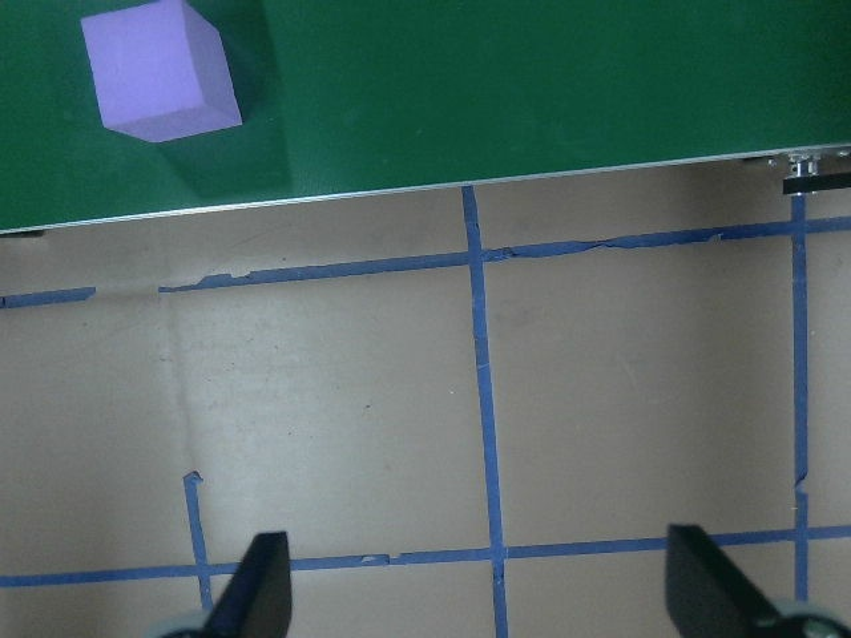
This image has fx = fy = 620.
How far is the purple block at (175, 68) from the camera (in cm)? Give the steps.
Real size ~ 7.8 cm
Edge pixels: (94, 86), (226, 57)
Apparent size = sqrt((226 - 94)**2 + (86 - 57)**2) = 135 px
Depth = focal length * real size / apparent size = 620 * 7.8 / 135 = 35.8 cm
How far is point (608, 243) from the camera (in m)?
0.461
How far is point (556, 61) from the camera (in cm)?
38.0
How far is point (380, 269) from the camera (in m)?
0.473
